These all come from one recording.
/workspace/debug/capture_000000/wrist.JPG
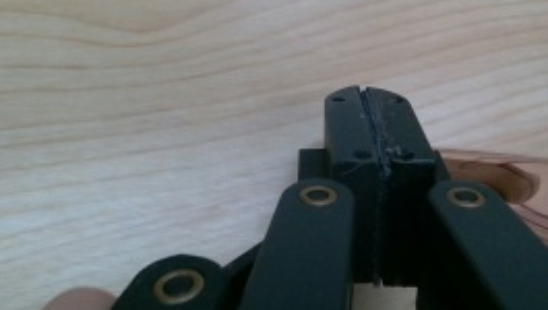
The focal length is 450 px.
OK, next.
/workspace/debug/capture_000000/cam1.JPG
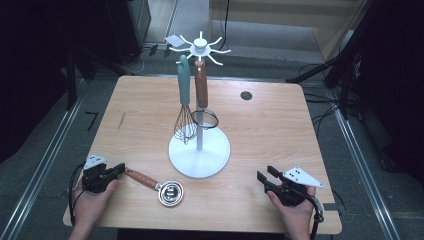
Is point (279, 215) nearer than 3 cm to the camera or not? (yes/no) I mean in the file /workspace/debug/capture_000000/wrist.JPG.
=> No
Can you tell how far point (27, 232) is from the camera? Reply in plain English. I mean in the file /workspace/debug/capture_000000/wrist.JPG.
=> Looking through the camera, point (27, 232) is about 10 cm away.
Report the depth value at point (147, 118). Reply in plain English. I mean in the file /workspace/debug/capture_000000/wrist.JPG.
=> Relative to the camera, point (147, 118) sits at a depth of 11 cm.
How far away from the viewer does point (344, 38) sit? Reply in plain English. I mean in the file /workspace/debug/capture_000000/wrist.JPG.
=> From the look of it, point (344, 38) is 13 cm from the camera.
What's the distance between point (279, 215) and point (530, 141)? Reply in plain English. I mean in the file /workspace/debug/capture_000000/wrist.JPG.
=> The Euclidean distance from point (279, 215) to point (530, 141) measures 9 cm.
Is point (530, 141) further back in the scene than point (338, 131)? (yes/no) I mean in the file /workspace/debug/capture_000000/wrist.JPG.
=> Yes
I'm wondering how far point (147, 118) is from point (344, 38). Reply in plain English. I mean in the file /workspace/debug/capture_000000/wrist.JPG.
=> The 3D distance between point (344, 38) and point (147, 118) comes to 6 cm.
